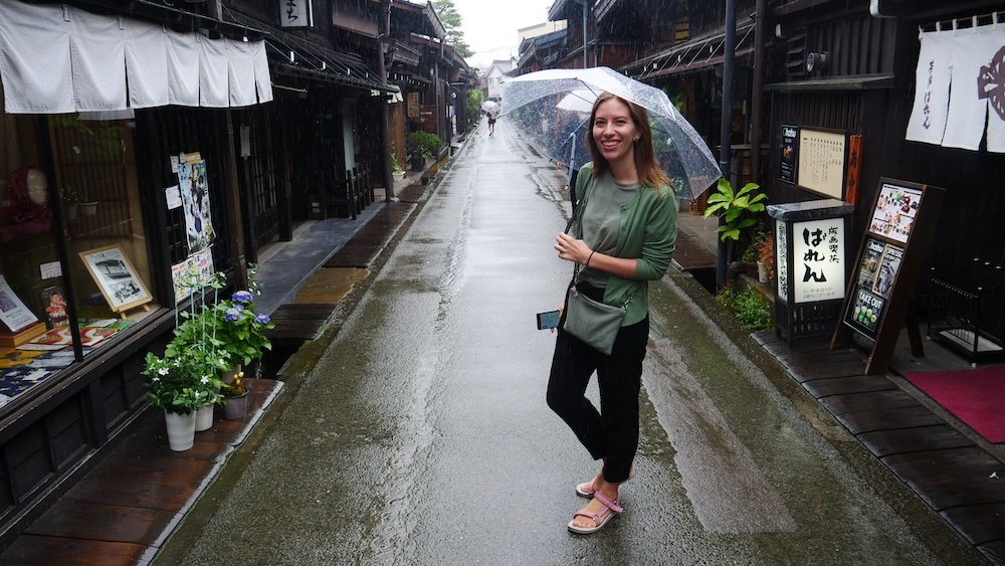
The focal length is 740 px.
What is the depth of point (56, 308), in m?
5.906
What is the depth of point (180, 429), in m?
5.527
